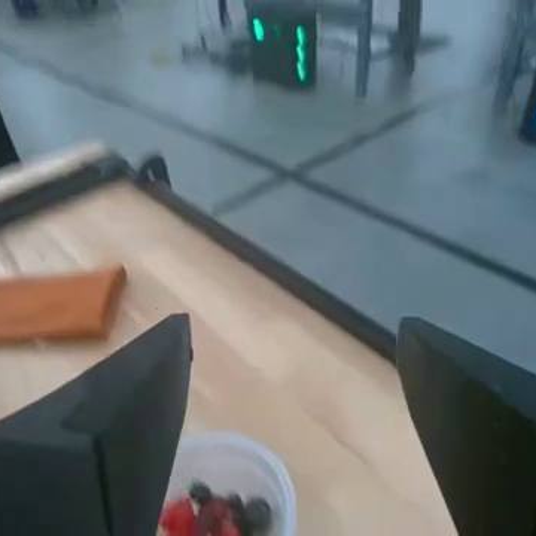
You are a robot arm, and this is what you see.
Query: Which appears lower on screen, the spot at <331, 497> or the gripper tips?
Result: the spot at <331, 497>
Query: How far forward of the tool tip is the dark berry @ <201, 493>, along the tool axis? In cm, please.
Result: 15.7
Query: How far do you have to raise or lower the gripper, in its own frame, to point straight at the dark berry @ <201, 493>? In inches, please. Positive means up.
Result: -8.1
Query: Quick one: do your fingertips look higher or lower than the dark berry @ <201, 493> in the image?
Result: higher
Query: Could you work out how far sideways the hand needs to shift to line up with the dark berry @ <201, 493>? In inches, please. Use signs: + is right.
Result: -1.8
